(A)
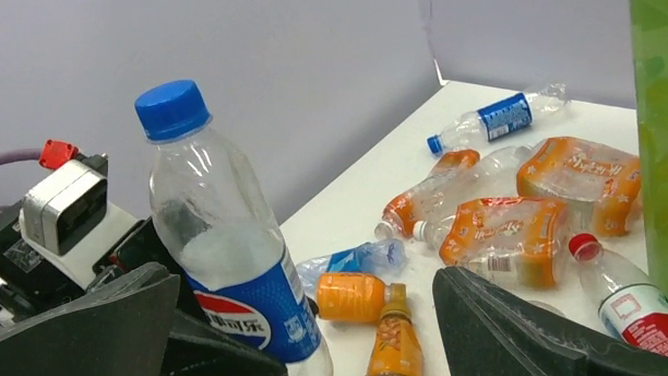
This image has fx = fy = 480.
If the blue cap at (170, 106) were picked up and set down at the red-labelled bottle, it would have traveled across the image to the right.
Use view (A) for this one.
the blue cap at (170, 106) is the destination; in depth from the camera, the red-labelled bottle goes closer
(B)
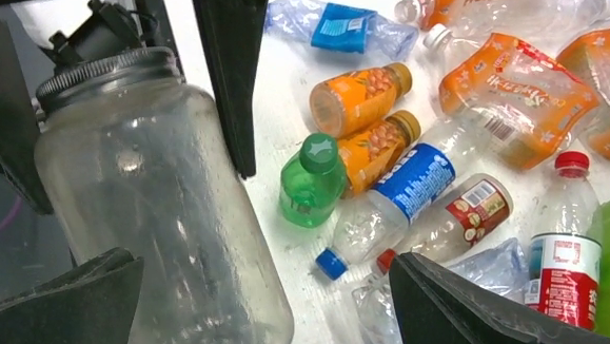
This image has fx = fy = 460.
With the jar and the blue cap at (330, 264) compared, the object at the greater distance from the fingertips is the blue cap.
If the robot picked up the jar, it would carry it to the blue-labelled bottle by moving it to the right in the frame.
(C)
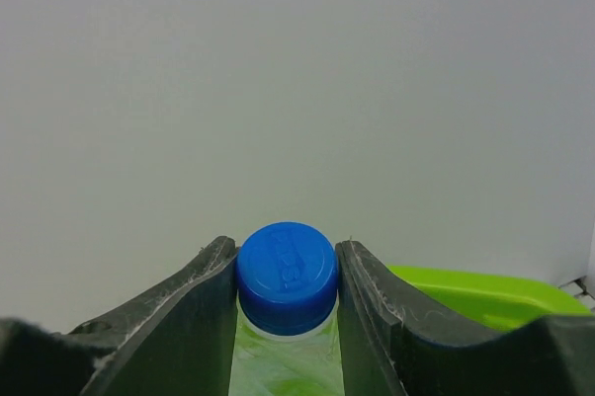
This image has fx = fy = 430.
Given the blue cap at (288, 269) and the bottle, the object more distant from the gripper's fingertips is the bottle.
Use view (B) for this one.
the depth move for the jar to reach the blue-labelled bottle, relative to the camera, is farther
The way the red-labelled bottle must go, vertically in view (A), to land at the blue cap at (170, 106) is up.
